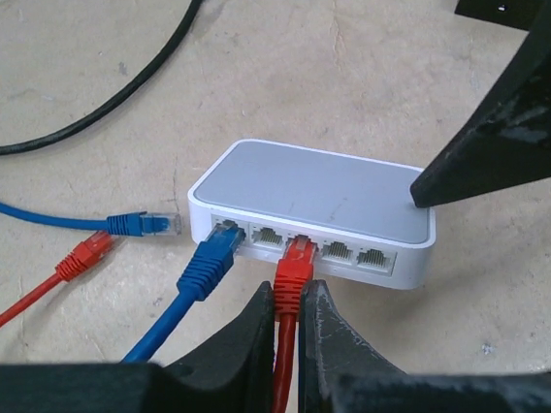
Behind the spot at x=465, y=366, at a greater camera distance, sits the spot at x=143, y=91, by 7.5 centimeters.
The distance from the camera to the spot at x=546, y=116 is 12.6 centimeters.
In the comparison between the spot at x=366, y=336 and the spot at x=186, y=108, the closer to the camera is the spot at x=366, y=336.
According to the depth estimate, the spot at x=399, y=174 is 19.3 centimeters from the camera.
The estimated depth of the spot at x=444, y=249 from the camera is 23.4 centimeters.
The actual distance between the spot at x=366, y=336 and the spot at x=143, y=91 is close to 21.3 centimeters.
